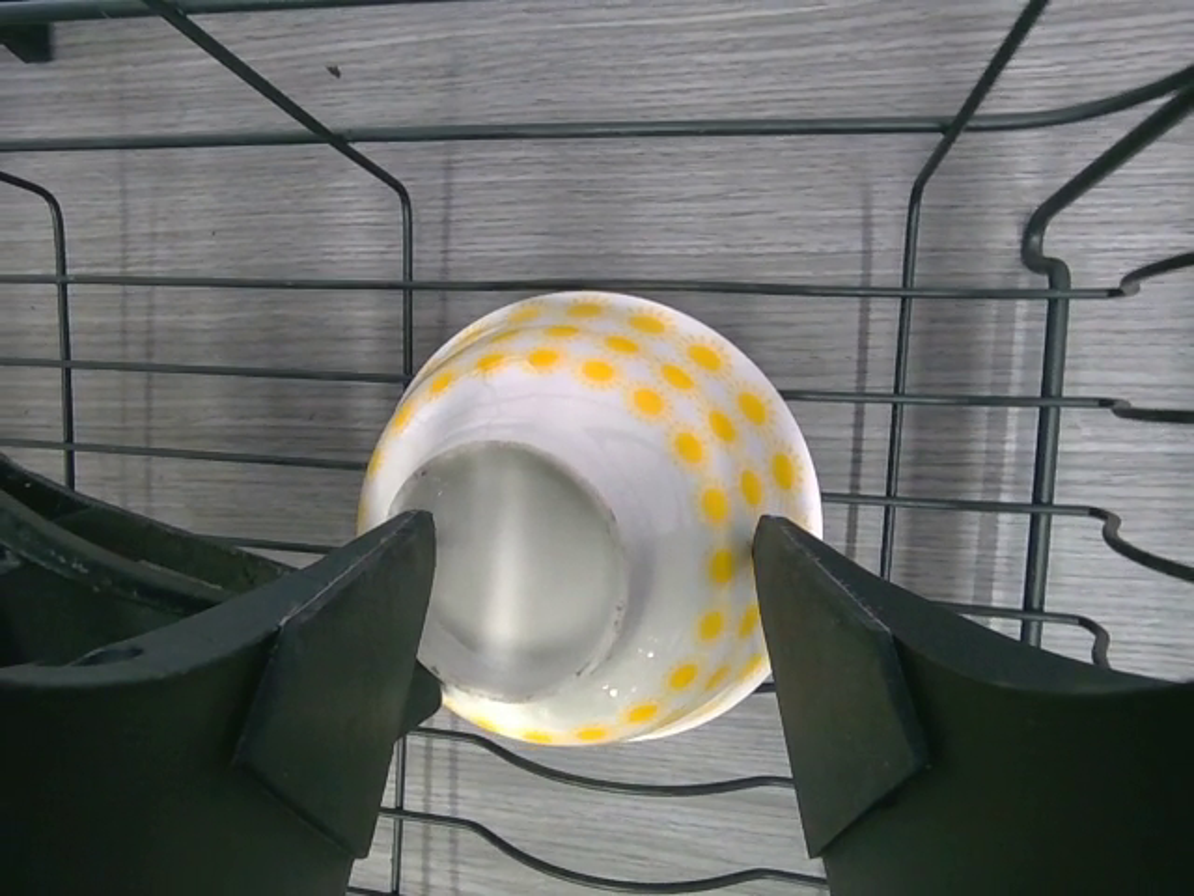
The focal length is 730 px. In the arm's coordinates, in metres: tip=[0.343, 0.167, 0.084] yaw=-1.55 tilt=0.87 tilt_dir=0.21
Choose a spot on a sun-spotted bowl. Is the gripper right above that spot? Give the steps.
Sun-spotted bowl: at (594, 448)
Going straight down, the gripper lands at: (586, 535)
Error right in the picture ≈ 0.003 m
Error up in the picture ≈ 0.017 m
Picture right, in the arm's axes = (cos(yaw), sin(yaw)) = (cos(-1.55), sin(-1.55)) = (0.021, -1.000)
Picture up, in the arm's axes = (-sin(yaw), cos(yaw)) = (1.000, 0.021)
Move = error right · picture right + error up · picture up = 0.003 · (0.021, -1.000) + 0.017 · (1.000, 0.021) = (0.017, -0.003) m
Target = tip + move = (0.343, 0.167) + (0.017, -0.003) = (0.360, 0.164) m
Length of the move = √(0.017² + (-0.003)²) = 0.017 m
Lined up (within 0.02 m)? 0.017 < 0.02, so yes
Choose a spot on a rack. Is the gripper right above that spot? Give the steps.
Rack: at (909, 290)
Going straight down, the gripper lands at: (586, 535)
Error right in the picture ≈ 0.073 m
Error up in the picture ≈ 0.060 m
Picture right, in the arm's axes = (cos(yaw), sin(yaw)) = (cos(-1.55), sin(-1.55)) = (0.021, -1.000)
Picture up, in the arm's axes = (-sin(yaw), cos(yaw)) = (1.000, 0.021)
Move = error right · picture right + error up · picture up = 0.073 · (0.021, -1.000) + 0.060 · (1.000, 0.021) = (0.062, -0.072) m
Target = tip + move = (0.343, 0.167) + (0.062, -0.072) = (0.405, 0.095) m
Length of the move = √(0.062² + (-0.072)²) = 0.095 m
Lined up (within 0.02 m)? 0.095 ≥ 0.02, so no
